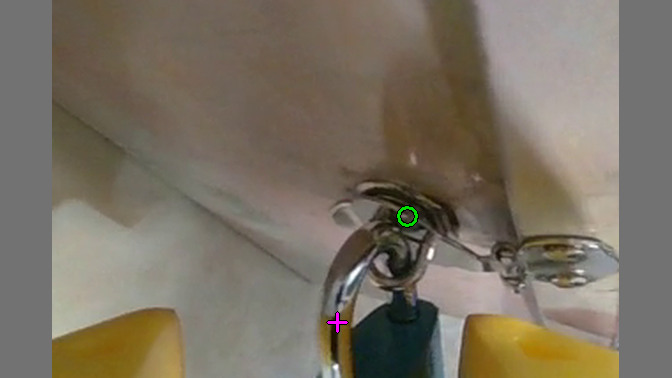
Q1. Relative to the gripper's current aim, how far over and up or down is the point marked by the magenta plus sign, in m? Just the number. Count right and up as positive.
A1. (+0.002, +0.008)

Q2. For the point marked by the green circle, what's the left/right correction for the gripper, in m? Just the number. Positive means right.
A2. +0.011

